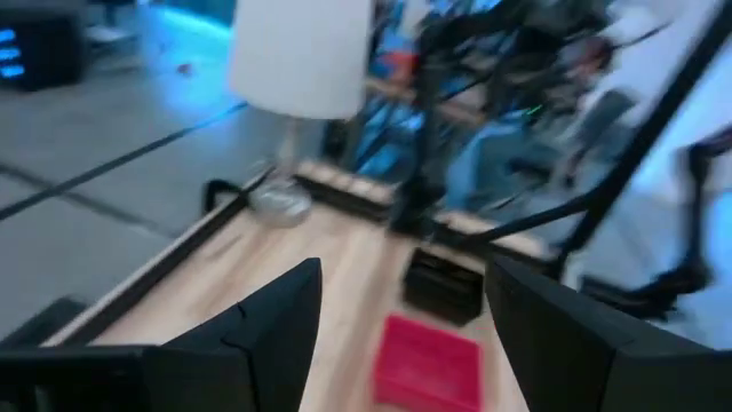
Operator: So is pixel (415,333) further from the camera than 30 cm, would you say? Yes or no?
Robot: yes
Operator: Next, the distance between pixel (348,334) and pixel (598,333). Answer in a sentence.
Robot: The distance is about 58.5 cm.
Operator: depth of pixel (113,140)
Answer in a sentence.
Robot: The camera is 262.0 cm from pixel (113,140).
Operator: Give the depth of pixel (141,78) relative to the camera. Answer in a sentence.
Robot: I'd estimate 367.3 cm.
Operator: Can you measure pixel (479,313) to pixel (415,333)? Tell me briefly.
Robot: About 14.0 cm apart.
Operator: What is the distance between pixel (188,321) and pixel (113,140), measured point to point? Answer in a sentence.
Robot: It comes to 266.8 cm.
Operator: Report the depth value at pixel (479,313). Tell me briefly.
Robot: 65.5 cm from the camera.
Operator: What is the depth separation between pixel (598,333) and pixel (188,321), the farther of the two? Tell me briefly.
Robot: 49.4 cm.
